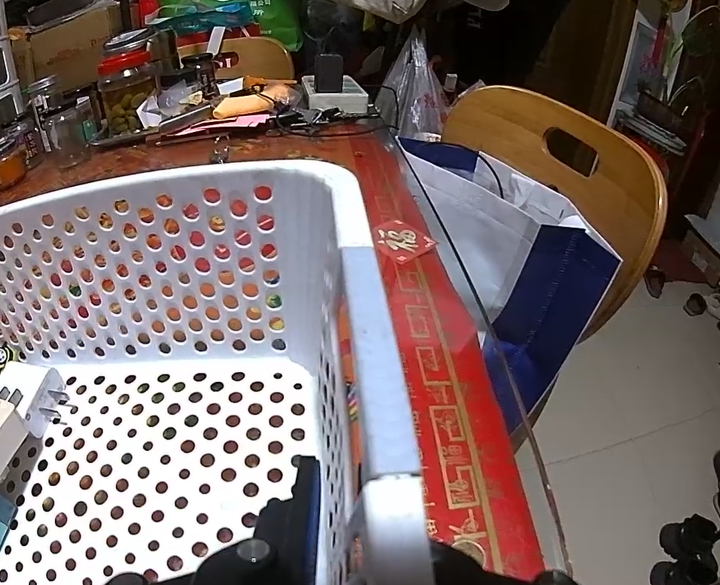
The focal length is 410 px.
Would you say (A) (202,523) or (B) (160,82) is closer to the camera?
(A) (202,523)

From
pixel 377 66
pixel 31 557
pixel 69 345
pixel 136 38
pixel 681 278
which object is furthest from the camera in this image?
pixel 681 278

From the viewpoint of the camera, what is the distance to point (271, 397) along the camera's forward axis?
0.25 metres

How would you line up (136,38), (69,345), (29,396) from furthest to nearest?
1. (136,38)
2. (69,345)
3. (29,396)

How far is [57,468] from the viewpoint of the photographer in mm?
200

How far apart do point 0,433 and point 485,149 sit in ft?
2.56

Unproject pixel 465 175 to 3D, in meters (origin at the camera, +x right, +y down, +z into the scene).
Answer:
(0.179, -0.203, 0.671)

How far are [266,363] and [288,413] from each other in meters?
0.05

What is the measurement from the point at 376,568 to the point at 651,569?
1.38 meters

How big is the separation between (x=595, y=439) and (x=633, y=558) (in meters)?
0.43

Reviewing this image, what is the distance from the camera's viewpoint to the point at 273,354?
0.900 ft

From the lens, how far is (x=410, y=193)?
19.12 inches

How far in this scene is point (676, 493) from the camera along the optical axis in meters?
0.99

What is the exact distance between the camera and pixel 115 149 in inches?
24.16

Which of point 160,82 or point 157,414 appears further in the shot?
point 160,82

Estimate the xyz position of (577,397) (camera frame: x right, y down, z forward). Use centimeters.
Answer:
(77.7, 34.0, 128.4)

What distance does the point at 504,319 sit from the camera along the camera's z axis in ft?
1.85

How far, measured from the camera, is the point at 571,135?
1.869 ft

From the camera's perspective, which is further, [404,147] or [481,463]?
[404,147]

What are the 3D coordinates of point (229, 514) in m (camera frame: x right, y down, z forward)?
(-0.070, 0.117, 0.189)

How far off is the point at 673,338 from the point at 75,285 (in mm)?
2225

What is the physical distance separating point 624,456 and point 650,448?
5.95 inches

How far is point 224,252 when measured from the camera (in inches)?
9.27
